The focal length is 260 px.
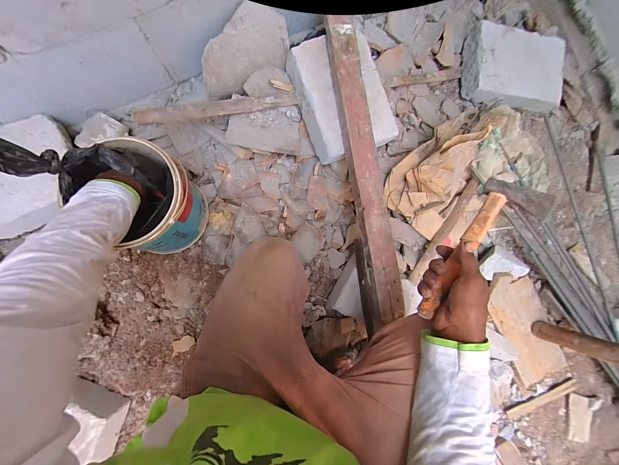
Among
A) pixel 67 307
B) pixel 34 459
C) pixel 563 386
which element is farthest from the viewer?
pixel 563 386

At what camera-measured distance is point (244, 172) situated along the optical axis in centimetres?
64.2

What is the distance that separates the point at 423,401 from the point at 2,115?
91.9 cm

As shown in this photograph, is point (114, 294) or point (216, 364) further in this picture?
point (114, 294)

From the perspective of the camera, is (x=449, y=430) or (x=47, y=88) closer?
(x=449, y=430)

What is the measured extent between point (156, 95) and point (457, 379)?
86.0 centimetres

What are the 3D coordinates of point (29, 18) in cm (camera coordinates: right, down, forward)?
(-43.9, -33.5, 41.2)

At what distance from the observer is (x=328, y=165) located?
2.306 feet

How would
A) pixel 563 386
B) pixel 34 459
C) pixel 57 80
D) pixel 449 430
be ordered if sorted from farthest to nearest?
pixel 563 386, pixel 57 80, pixel 449 430, pixel 34 459

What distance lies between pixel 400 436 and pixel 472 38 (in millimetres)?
1086

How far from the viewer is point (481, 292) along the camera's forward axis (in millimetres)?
336

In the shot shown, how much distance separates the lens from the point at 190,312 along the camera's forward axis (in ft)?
1.937

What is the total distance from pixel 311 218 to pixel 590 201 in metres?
1.076

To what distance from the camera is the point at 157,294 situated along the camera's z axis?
586 mm

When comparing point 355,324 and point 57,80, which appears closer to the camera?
point 57,80

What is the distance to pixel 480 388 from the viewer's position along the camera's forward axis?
31.2cm

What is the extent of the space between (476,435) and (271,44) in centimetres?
77.9

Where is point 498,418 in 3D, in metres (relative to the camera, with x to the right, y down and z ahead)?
(0.616, 0.605, 0.855)

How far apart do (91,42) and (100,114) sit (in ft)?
0.544

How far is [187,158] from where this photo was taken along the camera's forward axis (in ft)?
2.105

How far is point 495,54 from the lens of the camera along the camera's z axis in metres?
0.817

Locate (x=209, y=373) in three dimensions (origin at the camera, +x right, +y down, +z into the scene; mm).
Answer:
(-152, 214, 400)

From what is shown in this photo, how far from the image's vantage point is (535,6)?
91.5 centimetres
